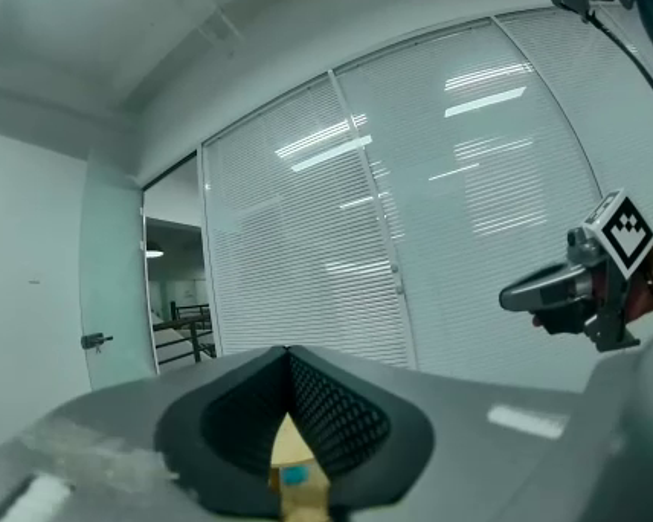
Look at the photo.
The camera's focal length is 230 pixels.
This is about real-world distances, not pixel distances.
The spot at (279, 110) is how far from the spot at (69, 183)? Use a full sentence.
=> Taking depth into account, the spot at (69, 183) and the spot at (279, 110) are 6 ft apart.
What is the depth value of the spot at (269, 197)? Use a full sentence.
=> The distance from the camera to the spot at (269, 197) is 4 ft.
The spot at (164, 205) vs the spot at (69, 183): is the first one farther from the camera? Reply YES or NO.
=> YES
Give me the direct distance from the spot at (164, 205) to the spot at (420, 260). Use a full sentence.
=> The spot at (164, 205) and the spot at (420, 260) sit about 9 ft from each other.
